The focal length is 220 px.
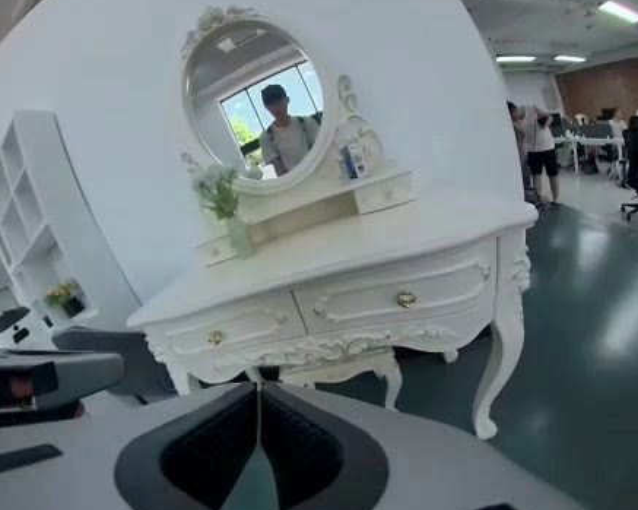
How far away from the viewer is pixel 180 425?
0.167ft

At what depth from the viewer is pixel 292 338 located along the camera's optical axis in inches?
18.23

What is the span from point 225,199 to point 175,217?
0.370 meters

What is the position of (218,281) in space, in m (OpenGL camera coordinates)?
(-0.252, -0.065, -0.513)

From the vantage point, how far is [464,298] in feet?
1.250

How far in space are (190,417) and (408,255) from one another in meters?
0.359

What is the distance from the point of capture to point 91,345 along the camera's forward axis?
40.1cm

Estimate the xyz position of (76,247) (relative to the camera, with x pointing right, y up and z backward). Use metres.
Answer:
(-1.094, 0.060, -0.638)

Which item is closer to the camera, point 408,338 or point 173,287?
point 408,338

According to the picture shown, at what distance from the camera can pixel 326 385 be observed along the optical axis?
100.8 cm

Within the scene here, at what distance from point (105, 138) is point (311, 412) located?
3.988 ft

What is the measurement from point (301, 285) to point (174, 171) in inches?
27.19

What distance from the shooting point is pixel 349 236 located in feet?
1.669

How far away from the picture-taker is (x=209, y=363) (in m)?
0.469

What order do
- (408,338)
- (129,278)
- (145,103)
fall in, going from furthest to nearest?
(129,278), (145,103), (408,338)

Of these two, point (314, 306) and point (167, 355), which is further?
point (167, 355)

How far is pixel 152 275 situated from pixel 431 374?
1373mm

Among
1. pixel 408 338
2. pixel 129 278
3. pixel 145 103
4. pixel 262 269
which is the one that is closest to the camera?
pixel 408 338

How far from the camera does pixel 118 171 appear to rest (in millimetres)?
685

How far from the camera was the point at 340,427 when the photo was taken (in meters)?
0.063

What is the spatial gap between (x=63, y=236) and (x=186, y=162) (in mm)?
698

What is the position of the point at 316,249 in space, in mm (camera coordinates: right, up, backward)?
(-6, 13, -496)
